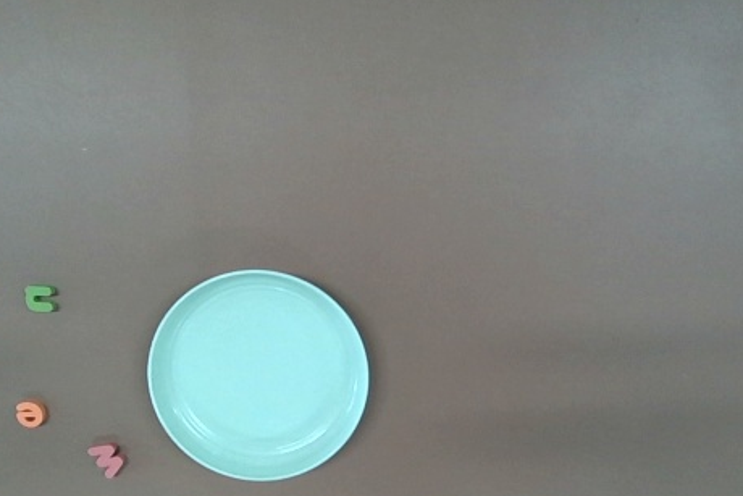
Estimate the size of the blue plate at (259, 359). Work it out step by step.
Real size ≈ 19.9 cm
Edge pixels: (181, 298), (335, 452)
Size in pixels = √((335 - 181)² + (452 - 298)²) = 218 px
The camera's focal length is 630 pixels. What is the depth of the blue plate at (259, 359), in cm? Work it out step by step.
Depth = focal length × real size / size in pixels = 630 × 19.9 / 218 = 57.5 cm
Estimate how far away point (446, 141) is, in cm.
53.8
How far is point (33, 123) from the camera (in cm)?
53.6
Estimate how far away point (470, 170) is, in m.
0.544
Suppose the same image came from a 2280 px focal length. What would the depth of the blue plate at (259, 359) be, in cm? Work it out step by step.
Depth = focal length × real size / size in pixels = 2280 × 19.9 / 218 = 208.1 cm
